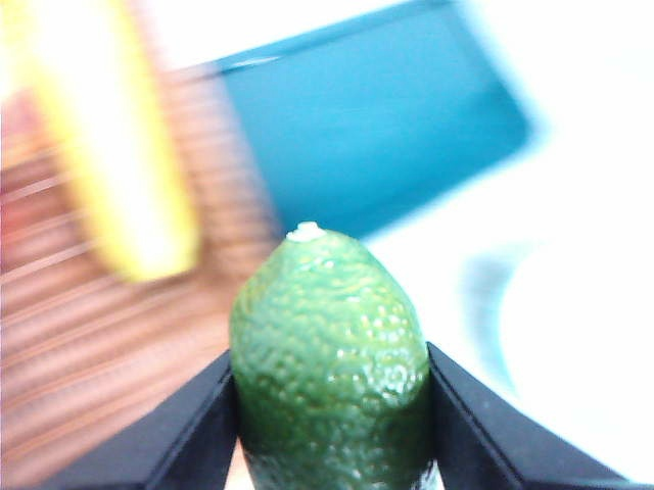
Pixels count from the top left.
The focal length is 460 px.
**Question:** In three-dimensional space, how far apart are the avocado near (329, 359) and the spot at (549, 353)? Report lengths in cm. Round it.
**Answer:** Estimated: 28 centimeters.

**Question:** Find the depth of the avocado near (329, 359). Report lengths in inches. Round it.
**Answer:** It's 4 inches away.

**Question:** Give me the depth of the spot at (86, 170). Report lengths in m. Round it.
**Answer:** 0.24 meters from the camera.

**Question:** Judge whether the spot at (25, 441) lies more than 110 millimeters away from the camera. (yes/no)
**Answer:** Yes.

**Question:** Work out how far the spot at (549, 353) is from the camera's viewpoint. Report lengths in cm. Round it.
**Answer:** I'd estimate 33 centimeters.

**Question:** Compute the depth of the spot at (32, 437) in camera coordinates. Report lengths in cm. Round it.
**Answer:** 24 centimeters or so.

